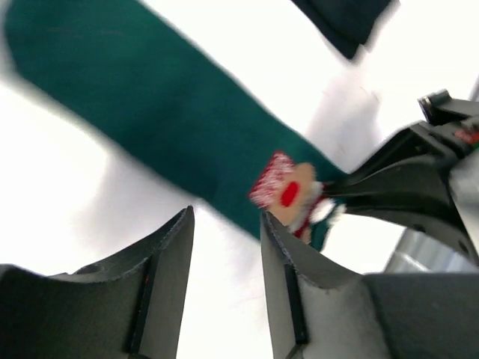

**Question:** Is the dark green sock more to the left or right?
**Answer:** left

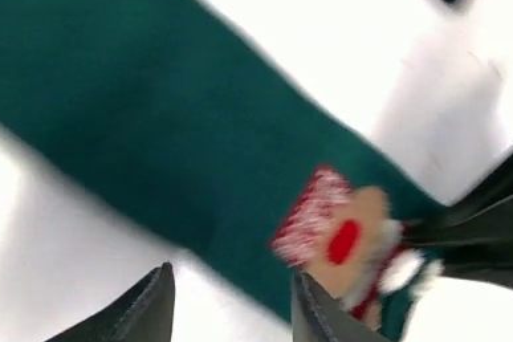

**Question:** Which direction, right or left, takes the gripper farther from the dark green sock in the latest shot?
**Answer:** right

